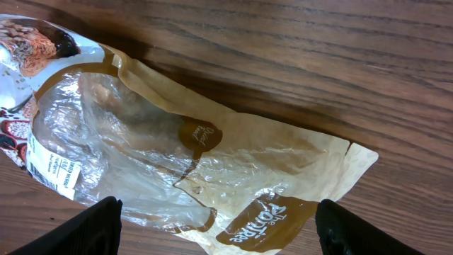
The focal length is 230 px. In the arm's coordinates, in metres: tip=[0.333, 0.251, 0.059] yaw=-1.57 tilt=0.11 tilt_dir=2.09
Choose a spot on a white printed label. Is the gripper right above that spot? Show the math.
White printed label: pixel (53, 171)
Where the gripper would land: (229, 167)
Gap right in the image ≈ -0.106 m
Gap up in the image ≈ -0.013 m
Image right, in the arm's axes = (cos(yaw), sin(yaw)) = (cos(-1.57), sin(-1.57)) = (0.001, -1.000)
Image up, in the arm's axes = (-sin(yaw), cos(yaw)) = (1.000, 0.001)
Move = gap right × image right + gap up × image up = -0.106 × (0.001, -1.000) + (-0.013) × (1.000, 0.001) = (-0.013, 0.106) m
Target = tip + move = (0.333, 0.251) + (-0.013, 0.106) = (0.320, 0.357) m
Length of the move = √((-0.013)² + 0.106²) = 0.107 m
Lined up (within 0.02 m)? 0.107 ≥ 0.02, so no
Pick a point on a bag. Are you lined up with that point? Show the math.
Bag: pixel (185, 152)
Where the gripper would land: (229, 167)
Gap right in the image ≈ -0.023 m
Gap up in the image ≈ 0.009 m
Image right, in the arm's axes = (cos(yaw), sin(yaw)) = (cos(-1.57), sin(-1.57)) = (0.001, -1.000)
Image up, in the arm's axes = (-sin(yaw), cos(yaw)) = (1.000, 0.001)
Move = gap right × image right + gap up × image up = -0.023 × (0.001, -1.000) + 0.009 × (1.000, 0.001) = (0.009, 0.023) m
Target = tip + move = (0.333, 0.251) + (0.009, 0.023) = (0.342, 0.274) m
Length of the move = √(0.009² + 0.023²) = 0.025 m
Lined up (within 0.02 m)? 0.025 ≥ 0.02, so no
